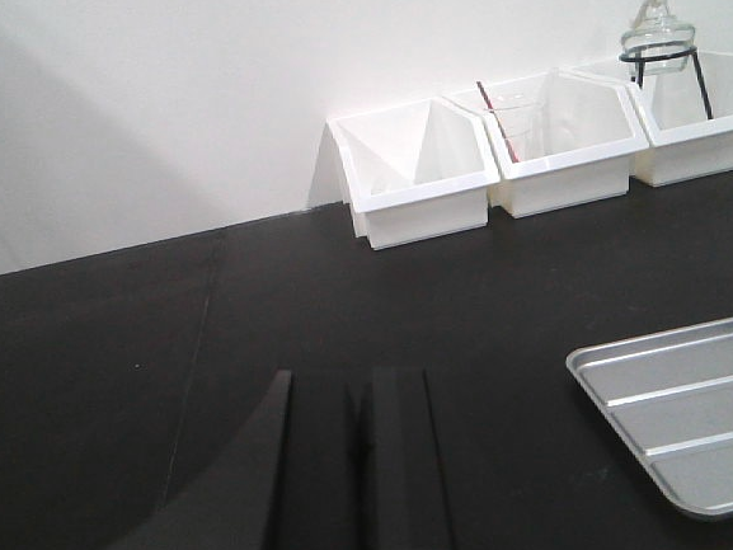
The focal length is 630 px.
3D dist point (9, 452) to the silver tray near (676, 419): 44.4 centimetres
point (300, 349) distance from lens: 51.5 centimetres
point (469, 99) to point (553, 368) straight line: 47.2 centimetres
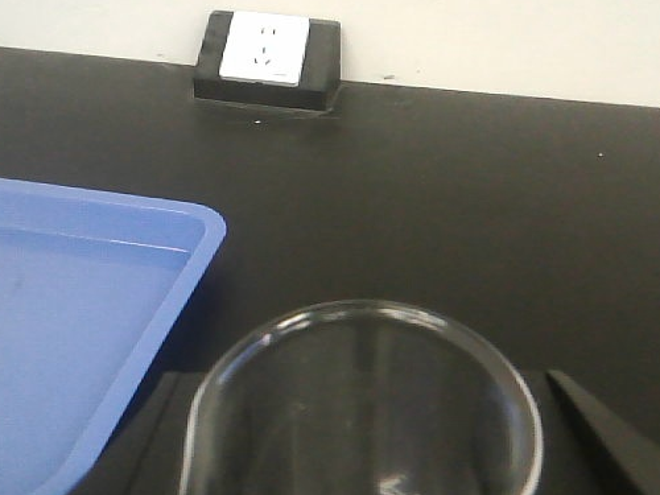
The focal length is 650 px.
3D dist point (174, 452) to point (355, 417): 3.6 centimetres
point (639, 368) distance from lens: 40.3 centimetres
point (374, 334) to point (617, 70) straight line: 70.0 centimetres
